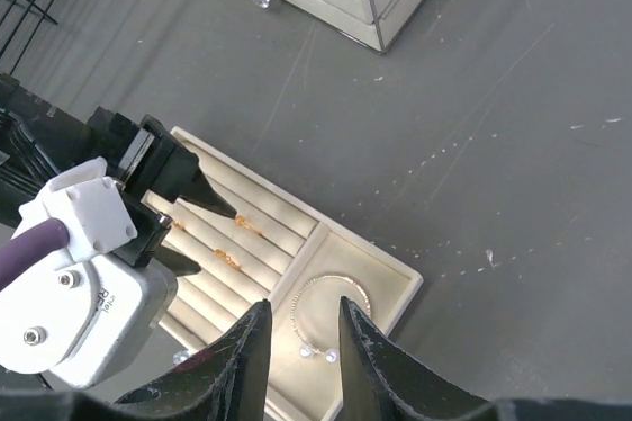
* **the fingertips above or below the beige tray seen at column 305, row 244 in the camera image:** below
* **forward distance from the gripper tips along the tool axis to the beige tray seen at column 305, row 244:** 5.0 in
